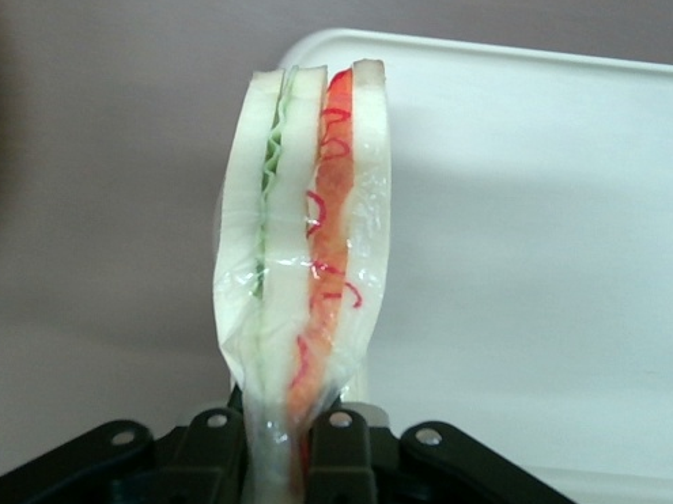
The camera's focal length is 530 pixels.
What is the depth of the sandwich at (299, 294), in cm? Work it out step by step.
Physical size ≈ 4.2 cm
Endpoints: (213, 291), (382, 297)
Apparent size = sqrt((382 - 213)^2 + (297 - 291)^2) = 169 px
Depth = focal length * physical size / apparent size = 530 * 4.2 / 169 = 13.2 cm
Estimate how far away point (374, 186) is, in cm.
14.0
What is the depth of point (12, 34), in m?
0.27
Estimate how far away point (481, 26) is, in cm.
26.6
